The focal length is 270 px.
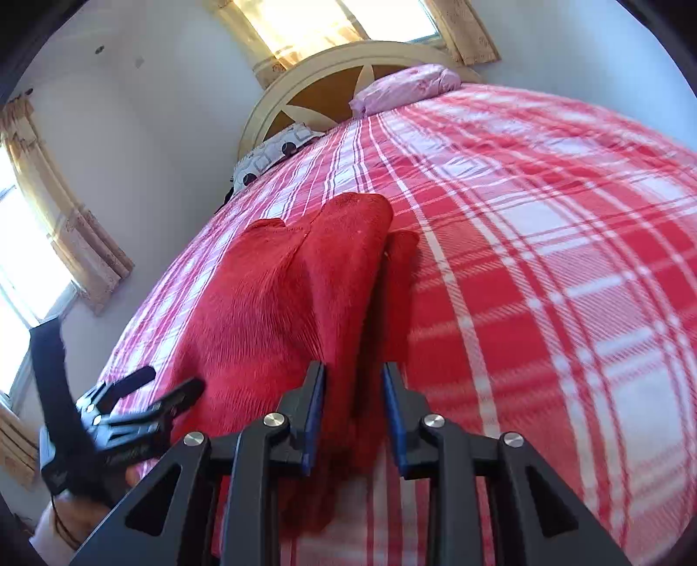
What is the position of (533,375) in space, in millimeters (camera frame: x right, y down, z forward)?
(84, 35, 100)

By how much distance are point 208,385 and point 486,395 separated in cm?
17.7

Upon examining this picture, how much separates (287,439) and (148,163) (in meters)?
2.429

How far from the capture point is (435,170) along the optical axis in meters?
0.314

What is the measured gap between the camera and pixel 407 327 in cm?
15.5

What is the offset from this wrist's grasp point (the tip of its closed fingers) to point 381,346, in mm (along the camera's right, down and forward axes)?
(15, -11, 18)

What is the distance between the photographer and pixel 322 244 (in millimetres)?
176

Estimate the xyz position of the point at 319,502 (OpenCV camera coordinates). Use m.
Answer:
(-0.016, 0.101, 0.106)

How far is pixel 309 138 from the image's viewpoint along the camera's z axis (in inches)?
48.99

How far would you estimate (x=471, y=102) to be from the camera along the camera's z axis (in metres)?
0.591

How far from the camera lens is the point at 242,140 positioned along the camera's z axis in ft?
5.222

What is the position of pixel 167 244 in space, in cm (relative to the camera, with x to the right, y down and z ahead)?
(-135.3, -41.2, 161.4)

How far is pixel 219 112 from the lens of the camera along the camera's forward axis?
4.768 feet

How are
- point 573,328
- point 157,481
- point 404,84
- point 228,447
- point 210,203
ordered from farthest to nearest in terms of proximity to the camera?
point 210,203 > point 404,84 > point 573,328 > point 228,447 > point 157,481

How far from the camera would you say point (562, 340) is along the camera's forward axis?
0.330 feet

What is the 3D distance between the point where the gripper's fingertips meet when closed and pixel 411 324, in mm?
49

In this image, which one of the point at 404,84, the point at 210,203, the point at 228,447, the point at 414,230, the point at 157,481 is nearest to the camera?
the point at 157,481

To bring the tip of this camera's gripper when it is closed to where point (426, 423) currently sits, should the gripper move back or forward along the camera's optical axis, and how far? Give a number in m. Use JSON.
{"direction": "back", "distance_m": 0.054}

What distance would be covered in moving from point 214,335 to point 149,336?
429mm

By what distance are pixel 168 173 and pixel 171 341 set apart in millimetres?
2134

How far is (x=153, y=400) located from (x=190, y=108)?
86.89 inches

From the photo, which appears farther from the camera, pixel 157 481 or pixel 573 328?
pixel 573 328

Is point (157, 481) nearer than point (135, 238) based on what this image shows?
Yes

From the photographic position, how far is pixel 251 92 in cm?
136.1

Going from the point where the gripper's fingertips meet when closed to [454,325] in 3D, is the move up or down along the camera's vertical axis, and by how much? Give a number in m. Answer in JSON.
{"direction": "up", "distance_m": 0.023}

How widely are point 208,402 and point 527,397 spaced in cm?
18.9

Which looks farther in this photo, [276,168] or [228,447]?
[276,168]
